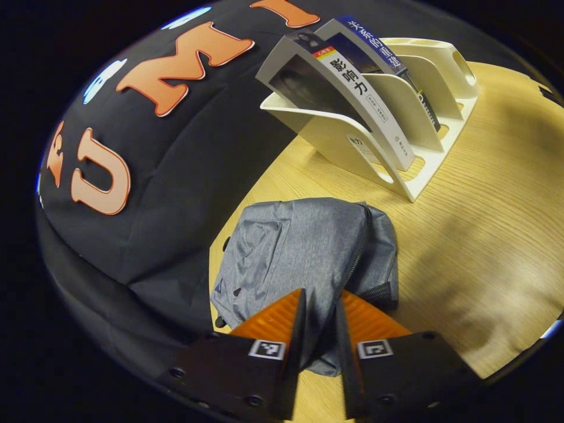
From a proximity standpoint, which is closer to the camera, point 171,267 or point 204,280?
point 171,267

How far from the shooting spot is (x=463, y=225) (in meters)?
0.122

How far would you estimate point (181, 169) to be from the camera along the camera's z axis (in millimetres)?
520

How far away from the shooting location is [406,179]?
0.670ft

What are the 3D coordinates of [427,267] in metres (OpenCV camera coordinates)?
(0.141, 0.064, 0.137)

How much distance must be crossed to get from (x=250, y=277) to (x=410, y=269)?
0.264m

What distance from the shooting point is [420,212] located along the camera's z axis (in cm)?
17.1

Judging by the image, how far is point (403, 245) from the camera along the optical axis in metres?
0.171

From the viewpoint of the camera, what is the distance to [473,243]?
0.106 metres

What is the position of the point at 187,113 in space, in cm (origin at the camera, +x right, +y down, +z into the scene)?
(-29.3, -31.9, 42.8)

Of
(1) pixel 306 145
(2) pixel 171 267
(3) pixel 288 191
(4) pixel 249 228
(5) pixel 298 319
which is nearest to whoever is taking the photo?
(5) pixel 298 319

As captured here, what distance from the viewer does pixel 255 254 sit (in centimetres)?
34.1

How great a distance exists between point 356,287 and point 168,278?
2.722 feet

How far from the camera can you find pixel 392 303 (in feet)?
0.443

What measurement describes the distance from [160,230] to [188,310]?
471mm

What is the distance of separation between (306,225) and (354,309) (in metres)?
0.172

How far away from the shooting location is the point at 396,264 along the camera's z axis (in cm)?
16.1

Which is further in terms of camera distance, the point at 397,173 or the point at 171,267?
the point at 171,267

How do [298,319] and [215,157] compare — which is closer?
[298,319]

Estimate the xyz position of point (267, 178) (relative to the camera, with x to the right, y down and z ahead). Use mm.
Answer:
(-50, -117, 591)

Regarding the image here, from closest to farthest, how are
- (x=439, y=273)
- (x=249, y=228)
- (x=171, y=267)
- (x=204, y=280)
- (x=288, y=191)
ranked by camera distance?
(x=439, y=273) < (x=249, y=228) < (x=288, y=191) < (x=171, y=267) < (x=204, y=280)

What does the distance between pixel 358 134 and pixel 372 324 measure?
0.159 metres

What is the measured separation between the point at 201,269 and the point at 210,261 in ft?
0.543
